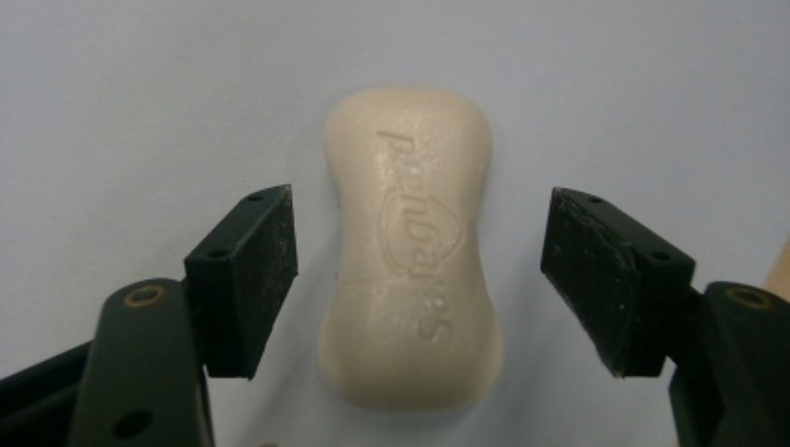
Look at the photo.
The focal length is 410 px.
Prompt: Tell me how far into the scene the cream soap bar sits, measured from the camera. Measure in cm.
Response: 10.5cm

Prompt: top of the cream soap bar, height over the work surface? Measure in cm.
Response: 3.1cm

